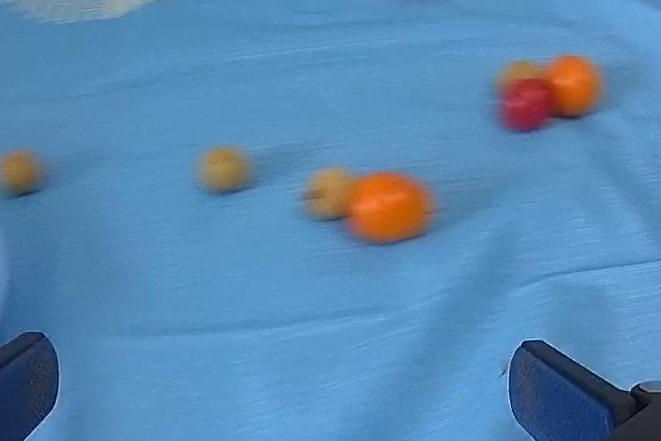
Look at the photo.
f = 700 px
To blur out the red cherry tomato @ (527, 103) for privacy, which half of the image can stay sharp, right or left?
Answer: Left
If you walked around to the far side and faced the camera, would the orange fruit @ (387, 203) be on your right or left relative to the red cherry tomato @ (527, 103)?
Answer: Right
